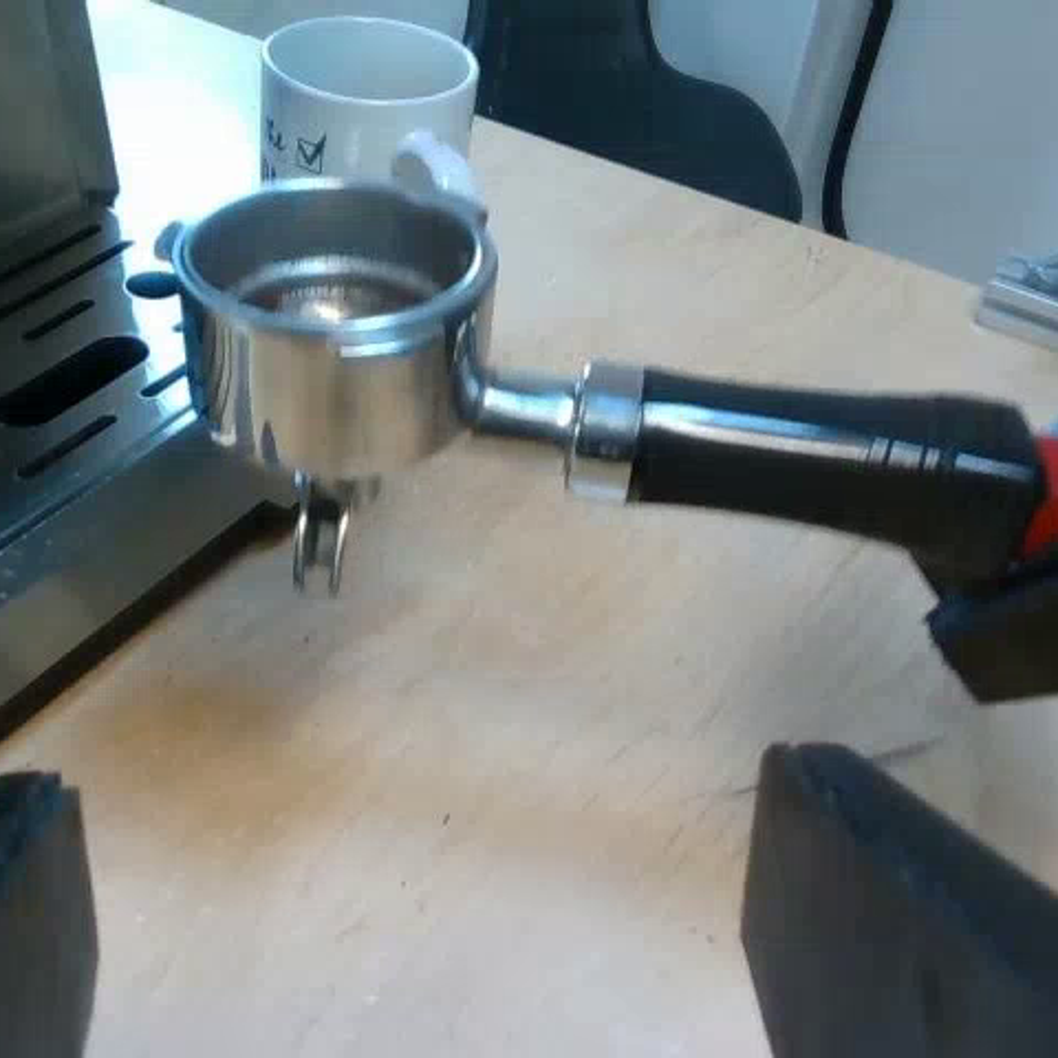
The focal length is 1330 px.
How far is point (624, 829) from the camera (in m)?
0.36
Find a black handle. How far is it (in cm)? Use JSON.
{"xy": [937, 474], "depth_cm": 24.9}
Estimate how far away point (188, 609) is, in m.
0.41
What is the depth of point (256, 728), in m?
0.37
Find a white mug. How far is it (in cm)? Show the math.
Location: (397, 131)
Edges: (263, 108), (472, 114)
Size in pixels = √((472 − 263)² + (114 − 108)²) = 209 px
Physical size ≈ 7.7 cm
Distance = focal length × physical size / size in pixels = 1330 × 7.7 / 209 = 49.0 cm
